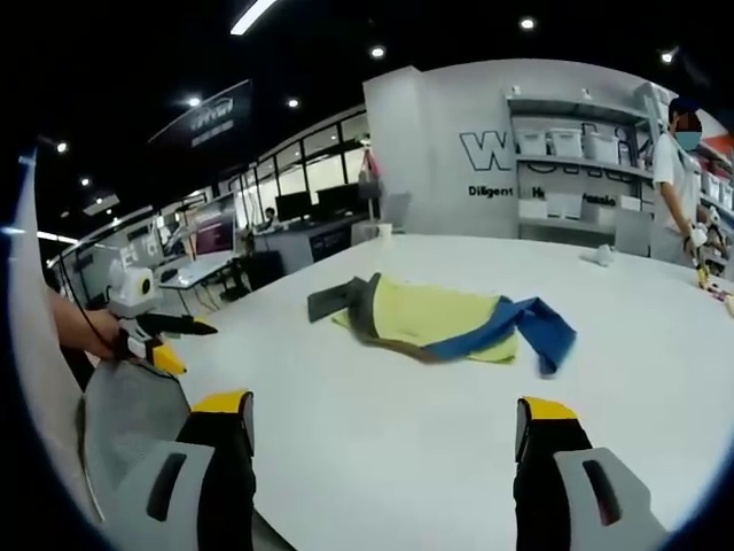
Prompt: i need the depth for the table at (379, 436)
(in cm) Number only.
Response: 24.6

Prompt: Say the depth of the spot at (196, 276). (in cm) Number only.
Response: 64.3

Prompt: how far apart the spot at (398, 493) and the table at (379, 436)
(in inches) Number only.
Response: 3.1

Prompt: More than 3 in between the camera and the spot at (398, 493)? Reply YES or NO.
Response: YES

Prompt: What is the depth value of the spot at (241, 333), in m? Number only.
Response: 0.511

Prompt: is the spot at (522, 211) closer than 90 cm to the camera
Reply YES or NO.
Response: NO

